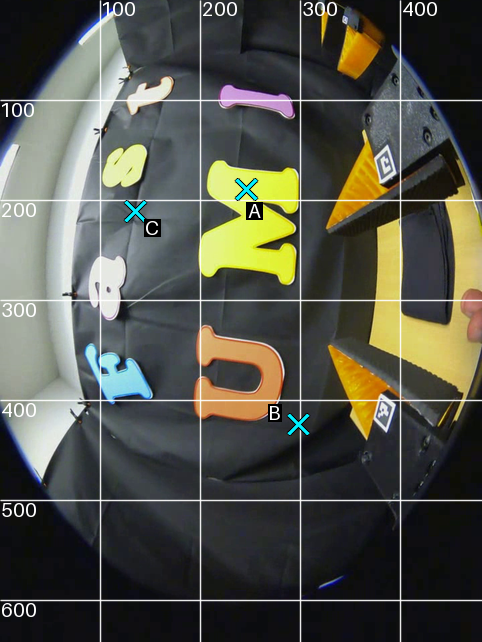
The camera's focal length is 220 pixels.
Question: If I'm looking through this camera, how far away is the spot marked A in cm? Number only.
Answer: 49.3

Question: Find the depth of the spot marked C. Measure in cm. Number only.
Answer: 54.5

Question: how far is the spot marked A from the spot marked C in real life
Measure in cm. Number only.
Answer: 41.3

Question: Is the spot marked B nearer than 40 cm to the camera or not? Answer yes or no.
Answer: no

